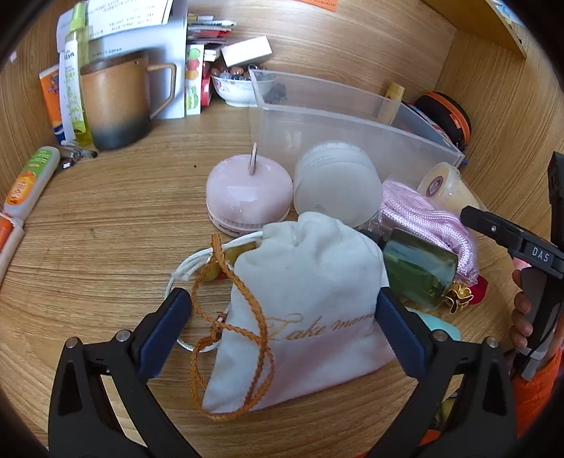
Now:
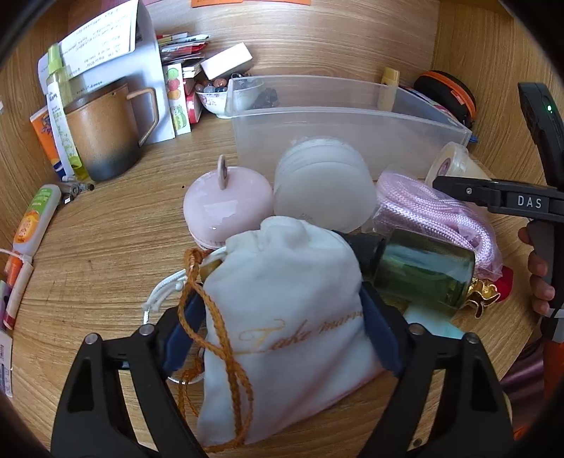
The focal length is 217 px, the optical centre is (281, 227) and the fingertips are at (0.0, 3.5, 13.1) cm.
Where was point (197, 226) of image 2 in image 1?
[218, 205]
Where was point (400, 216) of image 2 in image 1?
[393, 221]
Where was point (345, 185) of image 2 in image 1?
[358, 187]
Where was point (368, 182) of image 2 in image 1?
[378, 187]
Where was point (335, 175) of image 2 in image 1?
[354, 176]
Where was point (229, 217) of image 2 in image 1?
[251, 202]
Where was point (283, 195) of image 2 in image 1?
[304, 188]
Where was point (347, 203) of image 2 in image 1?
[356, 202]
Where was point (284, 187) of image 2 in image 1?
[307, 180]
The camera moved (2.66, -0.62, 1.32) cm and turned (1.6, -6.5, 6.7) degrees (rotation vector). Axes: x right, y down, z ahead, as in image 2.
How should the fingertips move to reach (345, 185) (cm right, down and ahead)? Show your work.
In image 1: (358, 187)
Lens distortion: small
Corrected for the turn = (358, 187) rotated by (-1.6, 6.5, -6.7) degrees = (381, 181)
Shift in x = 381 − 345 = 36 px
Pixels from centre = 381 − 281 = 100 px
Depth = (focal length × move right − pixels from centre × move ahead) / shift = (217 × 2.66 − 100 × 1.32) / 36 = (577.22 − 132) / 36 = 445.22 / 36 = 12.4 cm
Right of the camera ≈ 3.8 cm
Down from the camera ≈ -2.5 cm
From the fingertips = (right, down, depth) − fingertips = (3.8, -2.5, 12.4) − (0.0, 3.5, 13.1) = (3.8, -6.0, -0.7) cm
If I closed now, would that point be between the fingertips? no
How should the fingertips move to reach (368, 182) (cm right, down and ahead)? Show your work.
In image 1: (378, 187)
Lens distortion: small
Corrected for the turn = (378, 187) rotated by (-1.6, 6.5, -6.7) degrees = (403, 178)
Shift in x = 403 − 368 = 35 px
Pixels from centre = 403 − 281 = 122 px
Depth = (focal length × move right − pixels from centre × move ahead) / shift = (217 × 2.66 − 122 × 1.32) / 35 = (577.22 − 161.04) / 35 = 416.18 / 35 = 11.9 cm
Right of the camera ≈ 5.1 cm
Down from the camera ≈ -2.6 cm
From the fingertips = (right, down, depth) − fingertips = (5.1, -2.6, 11.9) − (0.0, 3.5, 13.1) = (5.1, -6.1, -1.2) cm
If I closed now, would that point be between the fingertips? no
